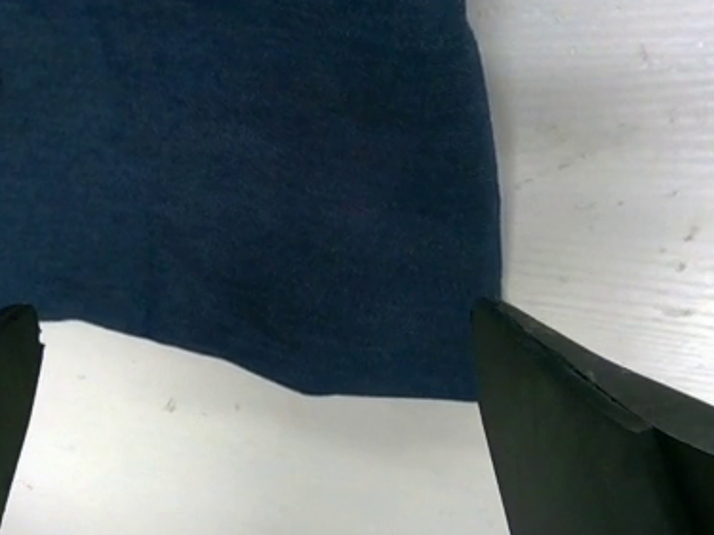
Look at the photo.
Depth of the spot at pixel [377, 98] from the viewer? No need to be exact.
approximately 19 centimeters

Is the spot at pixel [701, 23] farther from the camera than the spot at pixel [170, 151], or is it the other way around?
the spot at pixel [170, 151]

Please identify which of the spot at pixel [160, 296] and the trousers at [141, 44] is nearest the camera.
the trousers at [141, 44]

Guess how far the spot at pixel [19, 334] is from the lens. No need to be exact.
approximately 13 centimeters

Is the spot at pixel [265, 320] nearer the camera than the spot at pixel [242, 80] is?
no

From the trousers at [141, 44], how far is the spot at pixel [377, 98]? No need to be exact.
approximately 8 centimeters

